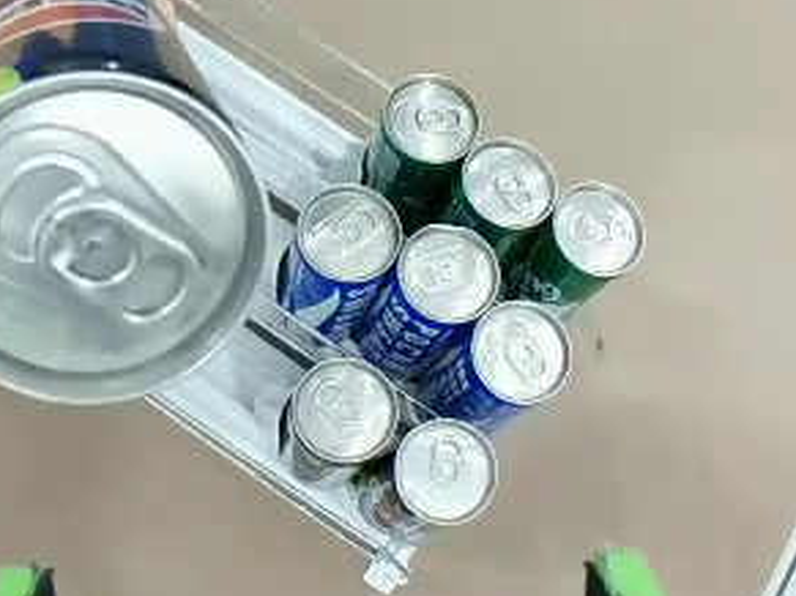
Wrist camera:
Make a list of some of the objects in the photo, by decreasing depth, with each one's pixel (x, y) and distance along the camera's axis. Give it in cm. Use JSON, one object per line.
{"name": "green soda can", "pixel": [428, 124], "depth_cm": 50.4}
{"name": "green soda can", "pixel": [504, 190], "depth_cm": 49.7}
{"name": "green soda can", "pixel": [594, 236], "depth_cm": 49.5}
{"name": "blue soda can", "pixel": [346, 244], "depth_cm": 48.0}
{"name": "blue soda can", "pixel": [444, 280], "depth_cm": 47.8}
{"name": "blue soda can", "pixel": [518, 356], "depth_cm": 46.9}

